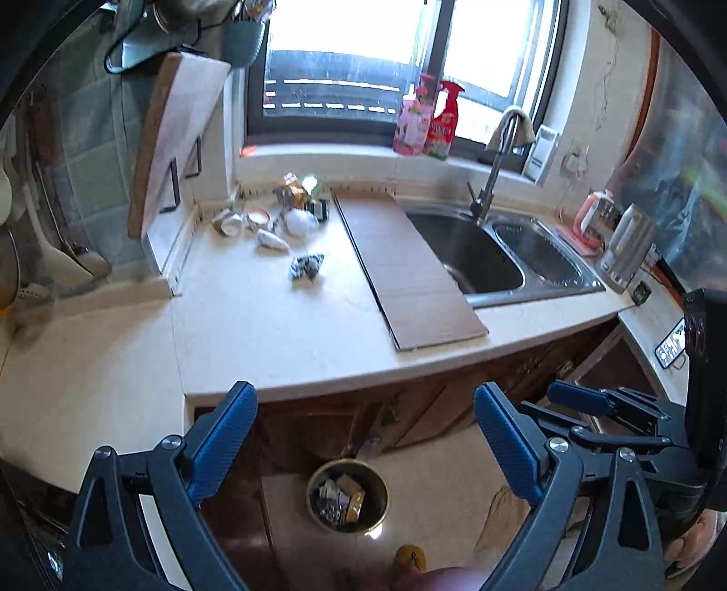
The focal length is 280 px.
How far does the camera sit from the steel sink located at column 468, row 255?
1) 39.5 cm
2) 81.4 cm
2)
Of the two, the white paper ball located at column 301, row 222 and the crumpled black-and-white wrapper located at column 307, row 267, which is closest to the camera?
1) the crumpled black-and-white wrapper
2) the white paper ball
1)
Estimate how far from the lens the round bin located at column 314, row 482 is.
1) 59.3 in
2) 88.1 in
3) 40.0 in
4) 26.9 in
4)
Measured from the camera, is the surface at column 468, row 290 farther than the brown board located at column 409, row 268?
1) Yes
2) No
1)
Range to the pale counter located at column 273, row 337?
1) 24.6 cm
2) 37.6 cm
2)
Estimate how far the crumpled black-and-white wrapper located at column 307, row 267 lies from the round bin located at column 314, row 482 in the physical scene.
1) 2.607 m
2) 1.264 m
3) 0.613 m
3)
